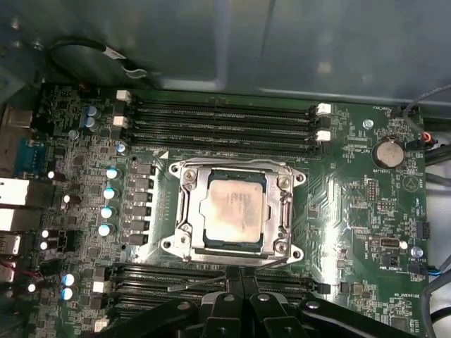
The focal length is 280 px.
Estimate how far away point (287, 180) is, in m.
0.203
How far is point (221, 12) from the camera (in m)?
0.137
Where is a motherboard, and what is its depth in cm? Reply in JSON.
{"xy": [137, 163], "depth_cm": 21.1}
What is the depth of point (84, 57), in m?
0.184
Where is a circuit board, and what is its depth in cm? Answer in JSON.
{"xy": [357, 208], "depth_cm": 20.6}
